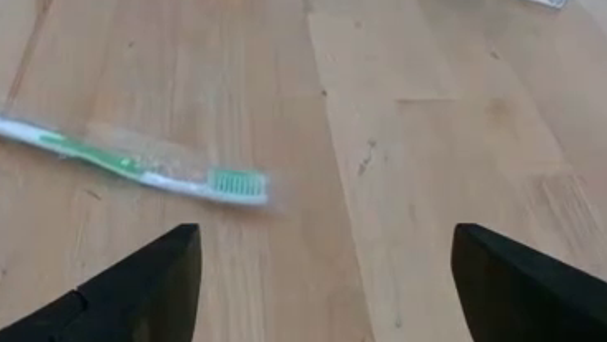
1. The point at (452, 161) vs the point at (428, 70): is the first one nearer the camera? Return JSON.
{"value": true}
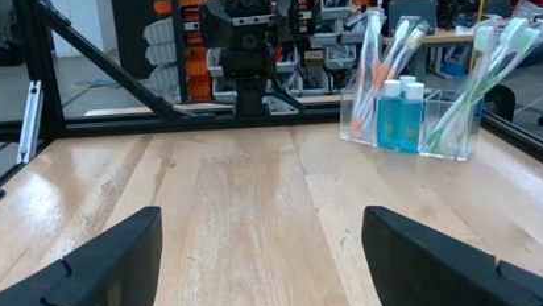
2. The point at (533, 67) vs the point at (27, 294): is the first one nearer the camera? Return JSON.
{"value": false}
